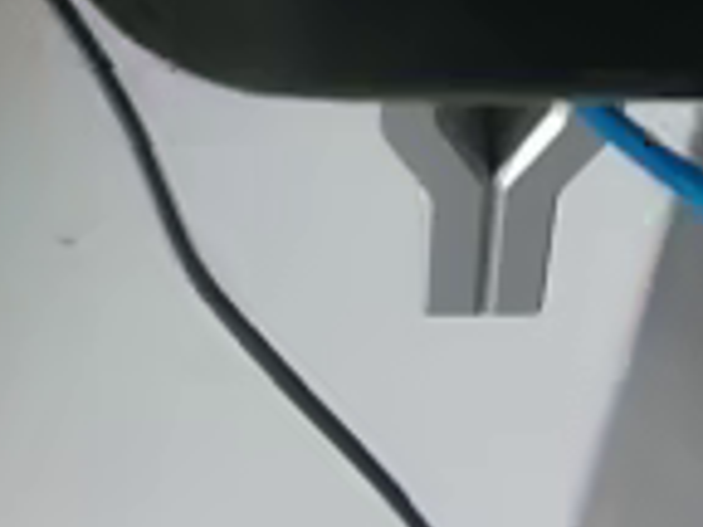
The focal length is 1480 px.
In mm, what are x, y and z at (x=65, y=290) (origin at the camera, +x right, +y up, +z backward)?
(-268, -25, -1393)

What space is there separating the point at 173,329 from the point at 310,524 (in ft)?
0.83

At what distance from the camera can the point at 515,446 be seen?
110.5cm

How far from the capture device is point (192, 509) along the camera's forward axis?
119.2cm

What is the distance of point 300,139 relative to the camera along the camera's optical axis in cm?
138.2

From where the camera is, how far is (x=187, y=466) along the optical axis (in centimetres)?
121.9

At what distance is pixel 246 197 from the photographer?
136.9 centimetres

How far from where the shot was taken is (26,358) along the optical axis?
1.37 metres

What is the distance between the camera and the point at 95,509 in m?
1.24

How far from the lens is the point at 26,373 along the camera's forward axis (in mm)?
1361

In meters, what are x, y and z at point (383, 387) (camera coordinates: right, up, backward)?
(0.025, -0.099, -1.183)

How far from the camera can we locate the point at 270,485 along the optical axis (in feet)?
3.84

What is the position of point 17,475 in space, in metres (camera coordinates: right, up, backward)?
(-0.290, -0.184, -1.297)
